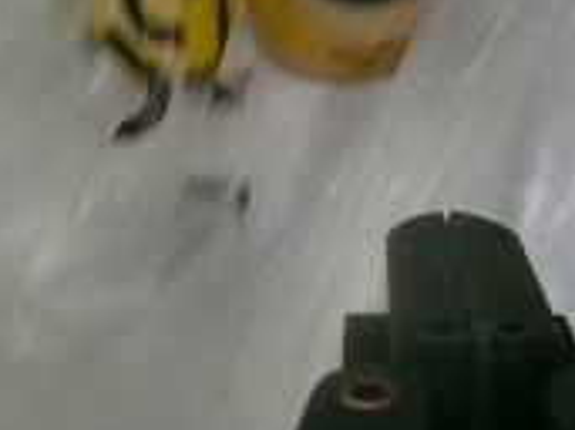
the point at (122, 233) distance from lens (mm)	206
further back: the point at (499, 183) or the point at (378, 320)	point at (499, 183)
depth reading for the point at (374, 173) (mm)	209
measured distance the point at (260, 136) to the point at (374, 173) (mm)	35
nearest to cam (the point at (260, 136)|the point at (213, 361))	point at (213, 361)
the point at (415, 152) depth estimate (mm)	212
